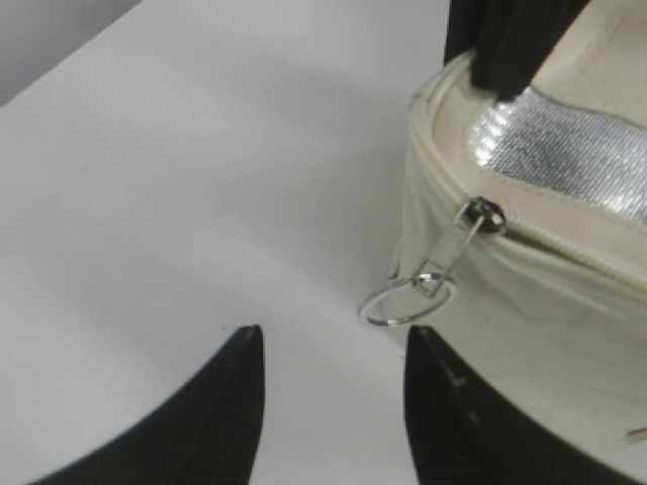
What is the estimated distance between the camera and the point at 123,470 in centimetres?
6.4

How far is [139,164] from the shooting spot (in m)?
0.310

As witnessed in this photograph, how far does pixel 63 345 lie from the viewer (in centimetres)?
25.4

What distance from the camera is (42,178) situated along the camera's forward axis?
12.01 inches

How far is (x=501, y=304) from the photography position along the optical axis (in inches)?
5.76

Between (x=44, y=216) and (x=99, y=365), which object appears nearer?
(x=99, y=365)

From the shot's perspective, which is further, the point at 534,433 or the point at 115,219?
the point at 115,219

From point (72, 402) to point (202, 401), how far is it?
0.635 ft

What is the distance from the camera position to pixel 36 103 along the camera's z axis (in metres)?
0.335

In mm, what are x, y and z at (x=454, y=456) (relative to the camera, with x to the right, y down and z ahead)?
(21, 37, 81)

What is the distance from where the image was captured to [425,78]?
0.346m

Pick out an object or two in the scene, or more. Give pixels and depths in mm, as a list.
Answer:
- zipper (545, 237): 129 mm

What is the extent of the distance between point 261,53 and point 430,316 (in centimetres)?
25.0

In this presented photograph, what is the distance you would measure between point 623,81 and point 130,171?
0.854 feet

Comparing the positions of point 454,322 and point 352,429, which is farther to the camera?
point 352,429

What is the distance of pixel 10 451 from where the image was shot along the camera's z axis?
9.02 inches

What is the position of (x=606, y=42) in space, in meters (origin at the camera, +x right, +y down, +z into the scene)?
(0.092, -0.060, 0.163)
